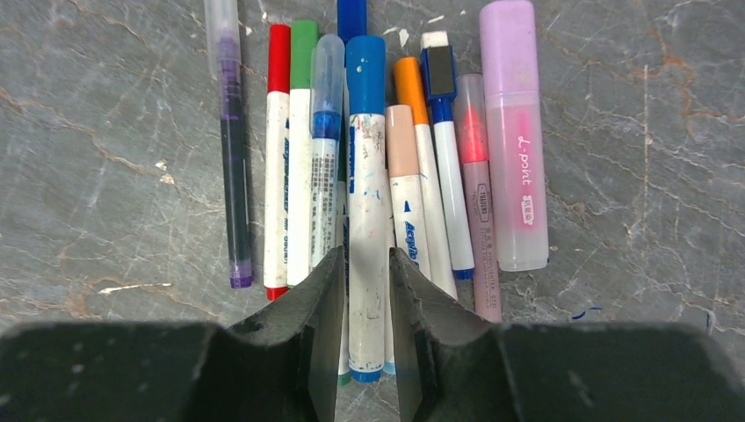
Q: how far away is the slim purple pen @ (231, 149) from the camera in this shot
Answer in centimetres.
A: 17.0 cm
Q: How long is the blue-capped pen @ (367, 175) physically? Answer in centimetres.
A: 14.1 cm
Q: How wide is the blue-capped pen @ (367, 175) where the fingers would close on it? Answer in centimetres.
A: 1.7 cm
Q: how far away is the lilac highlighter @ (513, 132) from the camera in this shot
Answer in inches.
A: 6.4 in
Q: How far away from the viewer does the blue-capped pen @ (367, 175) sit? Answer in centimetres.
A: 15.2 cm
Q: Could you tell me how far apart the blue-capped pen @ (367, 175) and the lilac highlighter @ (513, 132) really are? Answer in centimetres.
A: 6.6 cm
